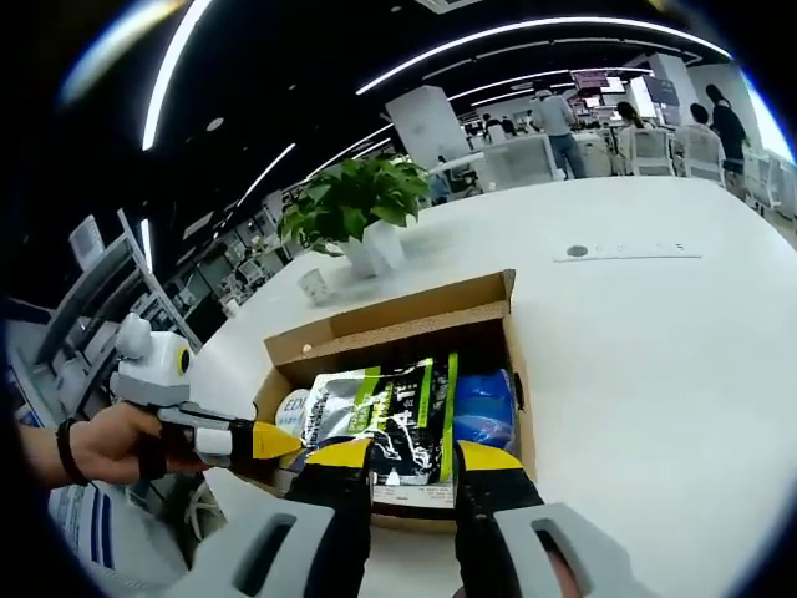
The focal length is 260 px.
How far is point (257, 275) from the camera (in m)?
4.663
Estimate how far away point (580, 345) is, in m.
0.247
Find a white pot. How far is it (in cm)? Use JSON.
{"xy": [375, 256], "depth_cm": 62.2}
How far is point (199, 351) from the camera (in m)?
1.050
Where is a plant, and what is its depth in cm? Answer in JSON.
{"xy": [355, 193], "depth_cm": 52.3}
